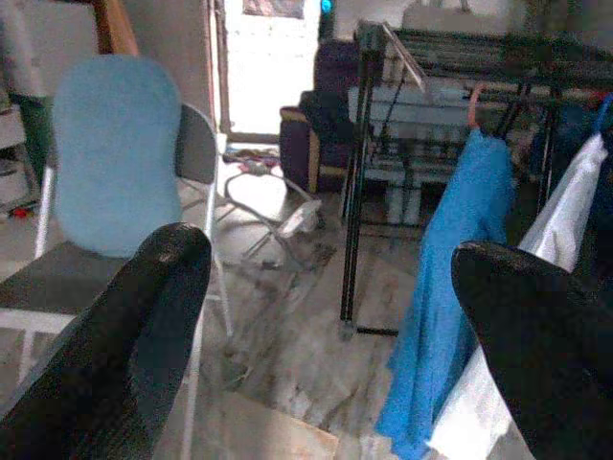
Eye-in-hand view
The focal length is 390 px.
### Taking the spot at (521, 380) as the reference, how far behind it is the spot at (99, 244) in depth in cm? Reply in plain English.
78.4 centimetres behind.

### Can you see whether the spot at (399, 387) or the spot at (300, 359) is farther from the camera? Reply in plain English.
The spot at (300, 359) is the more distant one.

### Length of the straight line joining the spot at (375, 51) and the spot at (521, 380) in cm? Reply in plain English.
I get 124.8 centimetres.

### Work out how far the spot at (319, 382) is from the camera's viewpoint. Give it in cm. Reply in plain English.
It's roughly 107.2 centimetres from the lens.

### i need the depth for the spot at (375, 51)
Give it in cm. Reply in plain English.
Roughly 117.6 centimetres from the viewpoint.

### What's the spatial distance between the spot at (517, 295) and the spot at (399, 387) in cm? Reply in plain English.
My estimate is 64.6 centimetres.

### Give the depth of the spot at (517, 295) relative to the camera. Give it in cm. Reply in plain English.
Looks like 7.7 centimetres.

